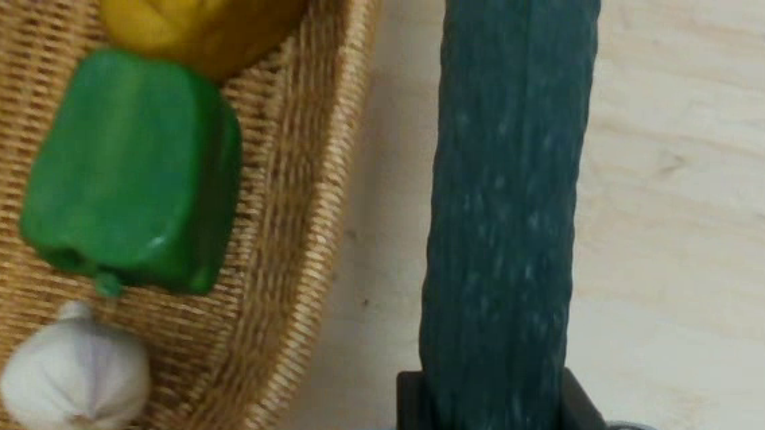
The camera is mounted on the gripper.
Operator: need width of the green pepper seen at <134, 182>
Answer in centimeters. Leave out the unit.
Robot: 7.1
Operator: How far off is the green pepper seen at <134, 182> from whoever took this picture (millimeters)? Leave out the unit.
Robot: 266
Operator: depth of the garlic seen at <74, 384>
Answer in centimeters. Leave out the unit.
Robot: 27.6
